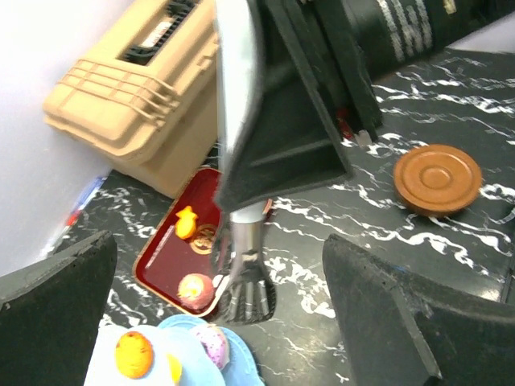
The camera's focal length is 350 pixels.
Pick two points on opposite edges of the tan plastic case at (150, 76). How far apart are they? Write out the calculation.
Real size ≈ 24.2 cm
Edge pixels: (100, 42), (216, 120)
Size in the image = √((216 − 100)² + (120 − 42)²) = 140 px
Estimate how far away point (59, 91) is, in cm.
57.5
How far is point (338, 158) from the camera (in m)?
0.176
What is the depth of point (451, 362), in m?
0.065
